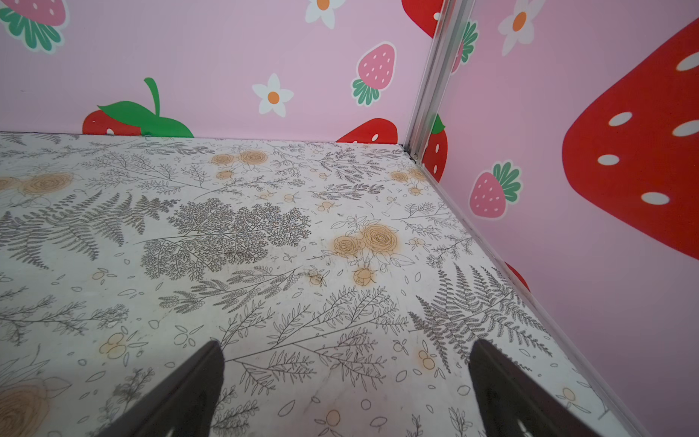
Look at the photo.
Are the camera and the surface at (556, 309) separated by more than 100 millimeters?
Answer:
yes
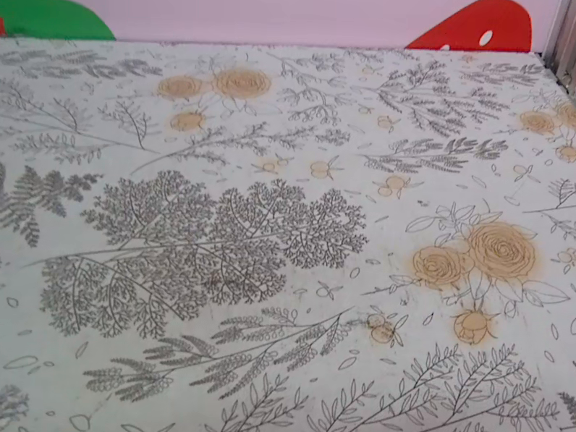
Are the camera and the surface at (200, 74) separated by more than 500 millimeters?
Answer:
no
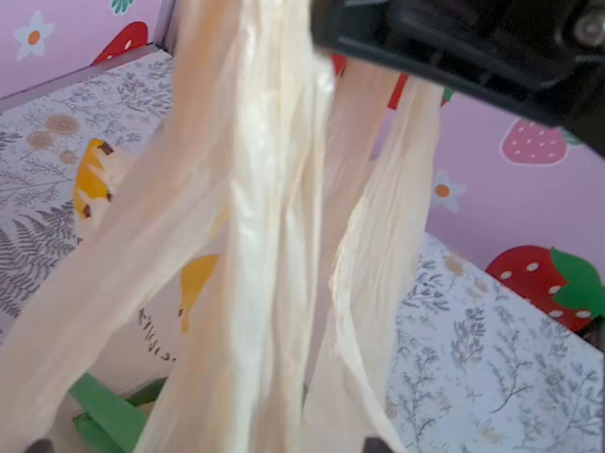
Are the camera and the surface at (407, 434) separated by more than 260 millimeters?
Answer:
yes
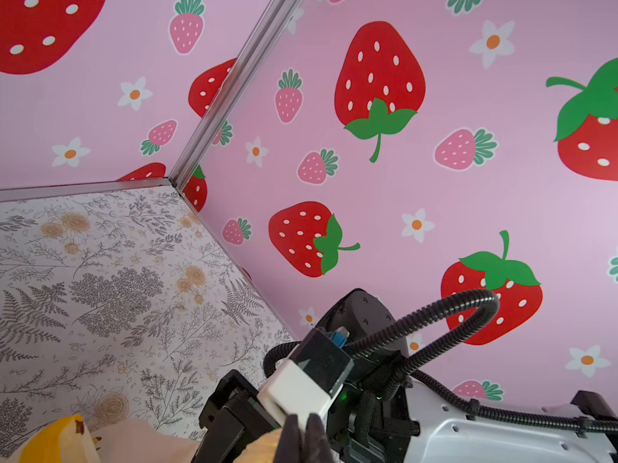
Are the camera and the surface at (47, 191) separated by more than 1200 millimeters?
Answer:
no
